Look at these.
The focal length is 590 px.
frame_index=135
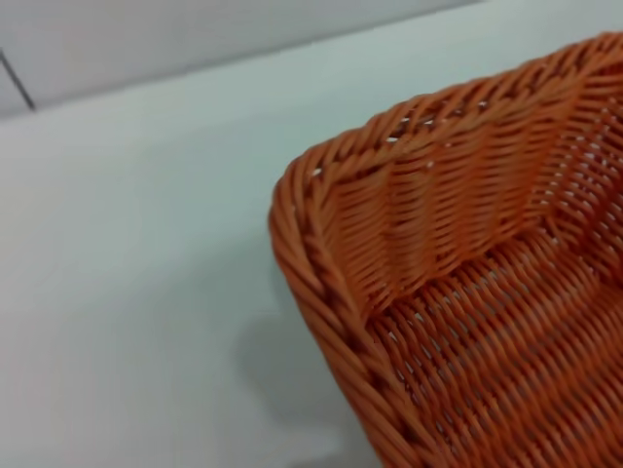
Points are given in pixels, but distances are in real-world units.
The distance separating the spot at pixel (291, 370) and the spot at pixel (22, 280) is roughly 6.7 inches.
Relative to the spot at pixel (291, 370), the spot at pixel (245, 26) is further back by 4.1 inches.
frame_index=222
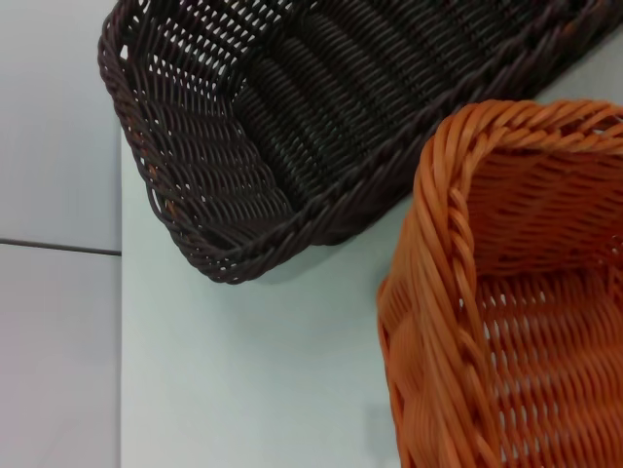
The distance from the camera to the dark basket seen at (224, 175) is 14.4 inches.
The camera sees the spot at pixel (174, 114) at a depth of 14.5 inches.
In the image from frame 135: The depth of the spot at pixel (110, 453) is 11.6 inches.
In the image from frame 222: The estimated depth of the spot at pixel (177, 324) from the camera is 17.3 inches.
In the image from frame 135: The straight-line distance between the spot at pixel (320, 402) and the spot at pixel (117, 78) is 10.8 inches.
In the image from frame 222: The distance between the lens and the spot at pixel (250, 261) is 11.5 inches.
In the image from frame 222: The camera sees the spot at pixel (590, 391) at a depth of 10.8 inches.
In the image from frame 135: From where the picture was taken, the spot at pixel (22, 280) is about 13.9 inches away.
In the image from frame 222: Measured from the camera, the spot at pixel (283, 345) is 15.4 inches away.
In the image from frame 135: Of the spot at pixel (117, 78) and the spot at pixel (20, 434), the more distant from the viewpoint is the spot at pixel (117, 78).
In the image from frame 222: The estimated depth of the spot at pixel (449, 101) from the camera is 10.1 inches.
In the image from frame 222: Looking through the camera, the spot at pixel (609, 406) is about 10.7 inches away.
